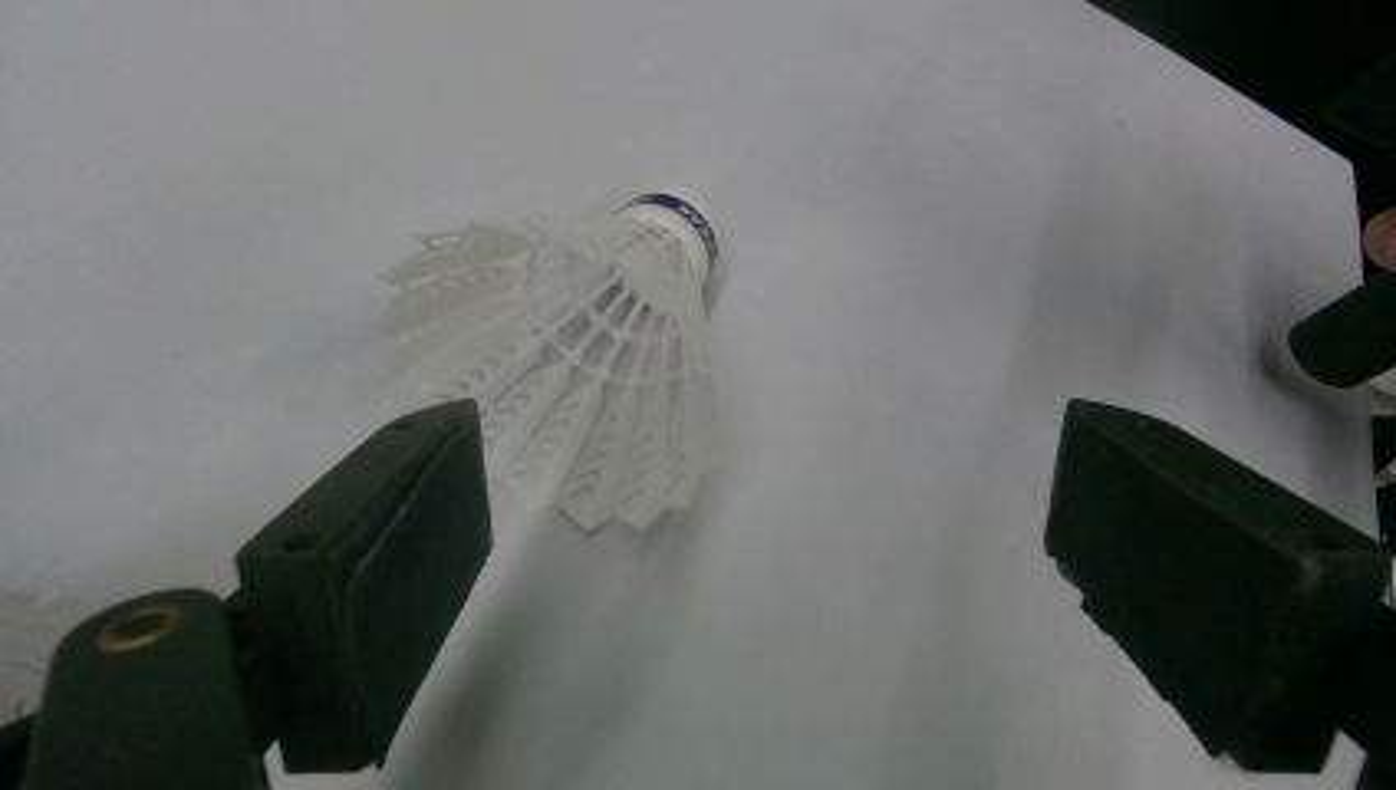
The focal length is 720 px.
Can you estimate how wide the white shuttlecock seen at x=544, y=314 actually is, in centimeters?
6.8

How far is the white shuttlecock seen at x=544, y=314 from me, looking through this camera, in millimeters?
168

